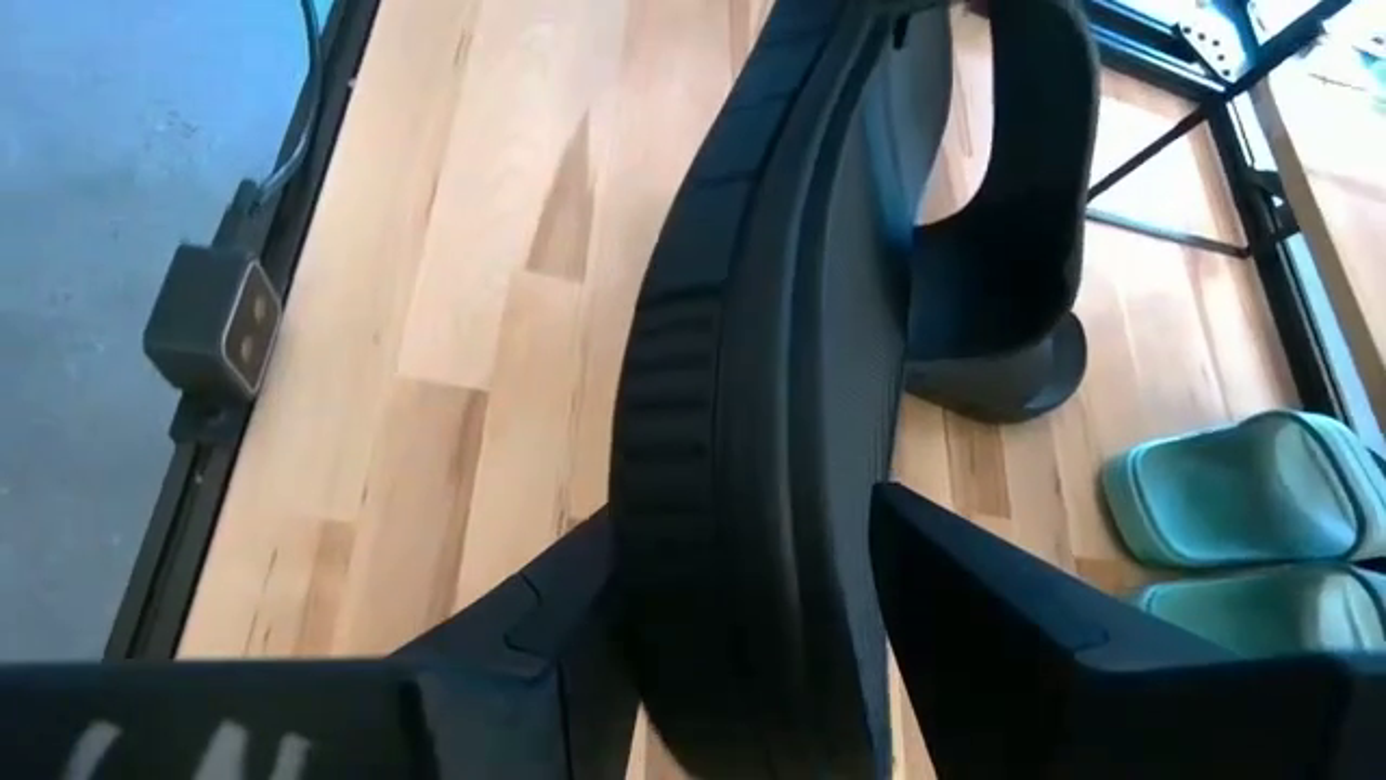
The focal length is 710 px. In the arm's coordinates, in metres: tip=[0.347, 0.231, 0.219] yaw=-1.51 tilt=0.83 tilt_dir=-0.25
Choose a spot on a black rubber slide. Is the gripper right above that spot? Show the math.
Black rubber slide: pixel (759, 397)
Where the gripper would land: (570, 635)
Gap right in the image: about -0.017 m (measured parallel to the ground, though from here the point appears right of the landing spot)
Gap up in the image: about 0.002 m
Image right, in the arm's axes = (cos(yaw), sin(yaw)) = (cos(-1.51), sin(-1.51)) = (0.061, -0.998)
Image up, in the arm's axes = (-sin(yaw), cos(yaw)) = (0.998, 0.061)
Move = gap right * image right + gap up * image up = -0.017 * (0.061, -0.998) + 0.002 * (0.998, 0.061) = (0.001, 0.017) m
New position = tip + move = (0.347, 0.231) + (0.001, 0.017) = (0.348, 0.248) m
Distance to move = sqrt(0.001^2 + 0.017^2) = 0.017 m
Lined up (within 0.02 m)? 0.017 < 0.02, so yes
